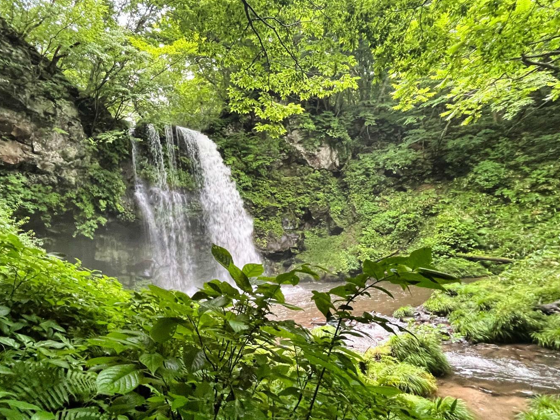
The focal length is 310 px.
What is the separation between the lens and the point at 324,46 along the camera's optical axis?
5.41 m

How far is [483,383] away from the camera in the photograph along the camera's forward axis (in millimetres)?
3874

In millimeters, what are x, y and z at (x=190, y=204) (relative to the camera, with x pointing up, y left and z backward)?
(208, 3427, -10972)

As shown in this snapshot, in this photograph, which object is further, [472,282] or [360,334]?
[472,282]

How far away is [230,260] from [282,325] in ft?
0.77

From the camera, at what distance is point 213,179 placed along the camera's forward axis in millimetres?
12012

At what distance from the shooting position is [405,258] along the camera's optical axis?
774mm

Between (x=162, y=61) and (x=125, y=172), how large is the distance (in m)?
3.66

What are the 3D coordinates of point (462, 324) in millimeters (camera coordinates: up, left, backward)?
(-1947, -2993, -5681)

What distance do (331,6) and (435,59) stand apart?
179 cm

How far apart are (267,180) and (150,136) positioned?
542 cm

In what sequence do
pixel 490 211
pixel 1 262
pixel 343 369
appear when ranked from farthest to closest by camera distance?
pixel 490 211 → pixel 1 262 → pixel 343 369

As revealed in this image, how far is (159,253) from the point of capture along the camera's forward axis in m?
10.00

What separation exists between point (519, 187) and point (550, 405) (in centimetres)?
1028

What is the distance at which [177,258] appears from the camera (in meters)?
10.4

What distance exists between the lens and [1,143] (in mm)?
5970

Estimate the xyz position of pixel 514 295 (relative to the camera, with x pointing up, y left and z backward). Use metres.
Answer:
(-1.61, -4.29, -6.45)

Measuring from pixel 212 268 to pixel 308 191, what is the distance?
19.3 feet

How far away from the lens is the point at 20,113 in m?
6.42

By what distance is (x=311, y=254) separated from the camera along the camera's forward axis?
13.1 m

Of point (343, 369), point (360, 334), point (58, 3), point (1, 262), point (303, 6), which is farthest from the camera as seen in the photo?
point (58, 3)

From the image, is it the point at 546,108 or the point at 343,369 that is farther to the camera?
the point at 546,108
